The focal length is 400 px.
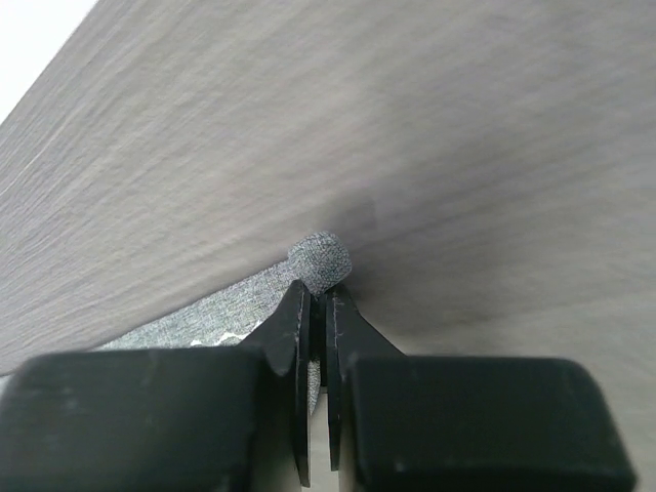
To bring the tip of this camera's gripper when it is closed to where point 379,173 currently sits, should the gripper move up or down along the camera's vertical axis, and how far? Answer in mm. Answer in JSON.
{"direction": "up", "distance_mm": 42}

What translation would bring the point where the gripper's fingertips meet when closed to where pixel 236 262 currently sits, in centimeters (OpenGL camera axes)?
(-3.8, 1.0, -2.7)

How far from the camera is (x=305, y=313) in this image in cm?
11.3

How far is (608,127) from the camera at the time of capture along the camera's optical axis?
99 millimetres

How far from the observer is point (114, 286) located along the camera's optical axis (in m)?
0.234

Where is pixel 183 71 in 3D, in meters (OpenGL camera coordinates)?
(-0.064, 0.077, -0.176)

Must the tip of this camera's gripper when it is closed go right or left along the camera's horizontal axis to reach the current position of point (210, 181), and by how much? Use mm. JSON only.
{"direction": "left", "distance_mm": 50}

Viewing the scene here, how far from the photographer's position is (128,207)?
0.705 feet

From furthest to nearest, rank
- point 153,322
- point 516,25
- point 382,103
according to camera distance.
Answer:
point 153,322 → point 382,103 → point 516,25

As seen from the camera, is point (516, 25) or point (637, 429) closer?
point (637, 429)

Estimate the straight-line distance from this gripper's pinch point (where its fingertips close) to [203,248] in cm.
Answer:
6.9

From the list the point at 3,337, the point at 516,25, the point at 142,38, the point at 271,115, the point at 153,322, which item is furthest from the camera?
the point at 3,337

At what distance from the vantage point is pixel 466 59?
11.4 cm

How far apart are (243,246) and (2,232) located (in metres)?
0.261

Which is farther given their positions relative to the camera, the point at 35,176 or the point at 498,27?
the point at 35,176

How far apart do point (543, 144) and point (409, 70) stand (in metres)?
0.045

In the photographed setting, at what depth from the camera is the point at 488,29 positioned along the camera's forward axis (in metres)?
0.110

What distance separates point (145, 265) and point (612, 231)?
0.205 m

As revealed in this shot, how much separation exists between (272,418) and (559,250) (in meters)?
0.092

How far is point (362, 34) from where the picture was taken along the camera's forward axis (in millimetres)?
130

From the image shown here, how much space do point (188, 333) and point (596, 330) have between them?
166 mm

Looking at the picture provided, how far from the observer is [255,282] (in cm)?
16.9

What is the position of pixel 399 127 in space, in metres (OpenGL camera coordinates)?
(0.022, 0.038, -0.128)

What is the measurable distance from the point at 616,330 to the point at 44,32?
0.952 ft

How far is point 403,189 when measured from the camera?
0.426 feet

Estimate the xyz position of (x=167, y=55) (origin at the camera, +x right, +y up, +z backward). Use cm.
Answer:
(-7.3, 8.6, -18.1)

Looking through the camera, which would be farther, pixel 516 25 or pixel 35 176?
pixel 35 176
